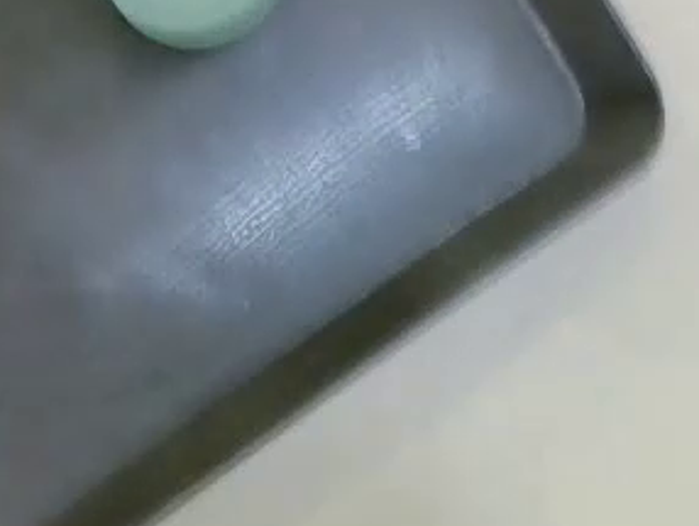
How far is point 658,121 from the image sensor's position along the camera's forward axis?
1.051ft

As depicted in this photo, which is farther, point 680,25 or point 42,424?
point 680,25

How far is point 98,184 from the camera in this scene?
31.4cm

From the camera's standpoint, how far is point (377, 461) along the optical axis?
0.330 m

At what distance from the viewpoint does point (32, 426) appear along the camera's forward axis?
310 mm

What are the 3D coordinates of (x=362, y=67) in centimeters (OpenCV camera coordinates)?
(0.4, -7.3, 32.7)

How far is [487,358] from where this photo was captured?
0.337m

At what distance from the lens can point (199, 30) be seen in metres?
0.296

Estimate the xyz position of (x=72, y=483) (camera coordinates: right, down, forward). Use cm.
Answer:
(-10.4, 7.8, 31.1)

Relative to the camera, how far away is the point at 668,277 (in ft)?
1.142

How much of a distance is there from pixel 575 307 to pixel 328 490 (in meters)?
0.120

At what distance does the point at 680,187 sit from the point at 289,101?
0.163m

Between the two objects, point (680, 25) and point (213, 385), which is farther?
point (680, 25)

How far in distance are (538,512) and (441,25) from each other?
0.195m

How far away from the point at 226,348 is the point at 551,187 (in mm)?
135

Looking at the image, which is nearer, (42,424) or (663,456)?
(42,424)

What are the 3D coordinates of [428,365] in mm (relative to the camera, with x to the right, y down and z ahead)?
(30, 39, 333)

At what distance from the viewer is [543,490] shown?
33.8 centimetres

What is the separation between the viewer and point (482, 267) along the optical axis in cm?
31.0

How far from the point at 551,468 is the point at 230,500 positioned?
127mm

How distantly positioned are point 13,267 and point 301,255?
4.17 inches
